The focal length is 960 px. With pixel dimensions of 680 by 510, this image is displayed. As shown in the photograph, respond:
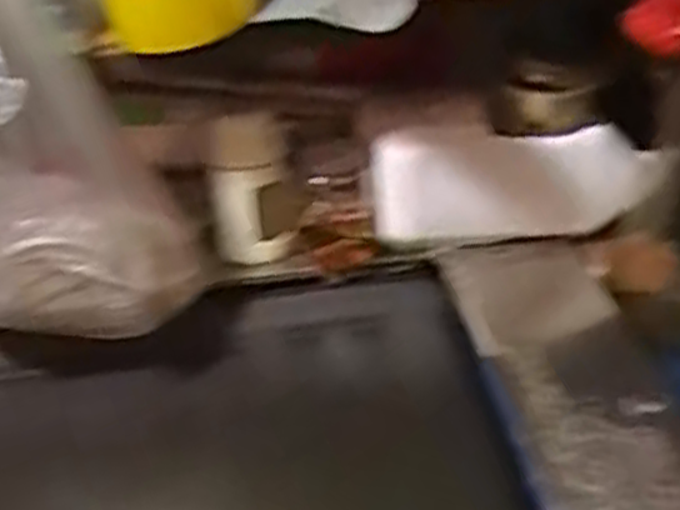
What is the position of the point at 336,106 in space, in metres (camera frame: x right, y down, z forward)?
(-0.004, -0.167, 1.079)

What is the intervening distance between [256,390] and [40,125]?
0.286 metres

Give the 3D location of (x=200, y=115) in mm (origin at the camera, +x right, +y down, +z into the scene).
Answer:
(-147, -147, 1008)

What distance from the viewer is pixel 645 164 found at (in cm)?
95.0

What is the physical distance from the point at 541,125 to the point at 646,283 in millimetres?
195

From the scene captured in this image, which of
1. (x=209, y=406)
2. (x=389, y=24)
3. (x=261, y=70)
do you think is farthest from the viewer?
(x=261, y=70)

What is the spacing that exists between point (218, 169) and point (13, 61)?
31.1 centimetres

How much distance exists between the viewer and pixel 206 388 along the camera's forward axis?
33.00 inches

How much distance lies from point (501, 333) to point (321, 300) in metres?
0.198

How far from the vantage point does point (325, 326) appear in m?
0.926

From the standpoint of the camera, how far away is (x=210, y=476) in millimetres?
789

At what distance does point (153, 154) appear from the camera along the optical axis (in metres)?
1.066

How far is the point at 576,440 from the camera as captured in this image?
71.0cm

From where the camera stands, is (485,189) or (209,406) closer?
(209,406)

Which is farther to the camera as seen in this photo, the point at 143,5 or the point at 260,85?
the point at 260,85

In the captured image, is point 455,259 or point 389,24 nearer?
point 389,24

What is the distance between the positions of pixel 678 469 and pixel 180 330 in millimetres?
442

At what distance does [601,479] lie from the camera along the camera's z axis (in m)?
0.672

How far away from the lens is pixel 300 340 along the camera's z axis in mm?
899

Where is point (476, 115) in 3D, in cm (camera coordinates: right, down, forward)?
(13.5, -13.7, 94.6)

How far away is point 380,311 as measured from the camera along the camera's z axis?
945 millimetres

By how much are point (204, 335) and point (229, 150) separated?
0.629 feet

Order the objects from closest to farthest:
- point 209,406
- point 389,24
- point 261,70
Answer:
point 389,24 → point 209,406 → point 261,70
